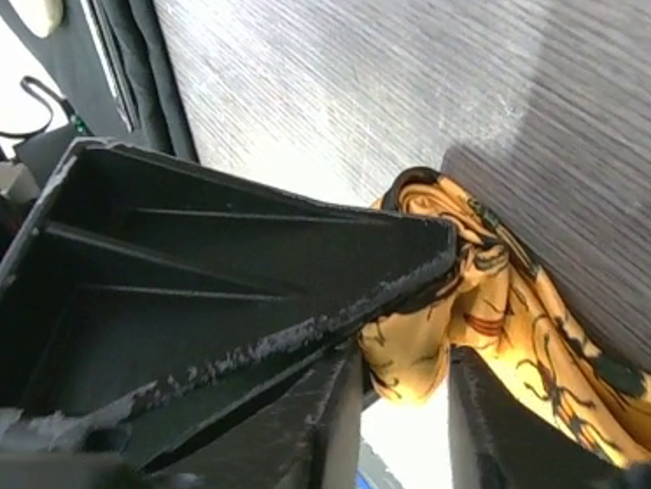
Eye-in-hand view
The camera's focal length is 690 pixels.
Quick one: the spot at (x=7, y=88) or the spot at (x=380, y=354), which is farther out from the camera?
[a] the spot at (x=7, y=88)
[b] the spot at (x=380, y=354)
a

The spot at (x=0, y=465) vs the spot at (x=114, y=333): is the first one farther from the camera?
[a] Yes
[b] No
b

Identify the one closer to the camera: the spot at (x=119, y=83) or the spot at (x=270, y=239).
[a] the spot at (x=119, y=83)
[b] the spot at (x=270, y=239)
b

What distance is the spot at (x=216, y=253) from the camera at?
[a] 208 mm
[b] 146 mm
b

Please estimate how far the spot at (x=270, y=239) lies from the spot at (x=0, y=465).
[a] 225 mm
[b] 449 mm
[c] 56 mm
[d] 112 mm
d

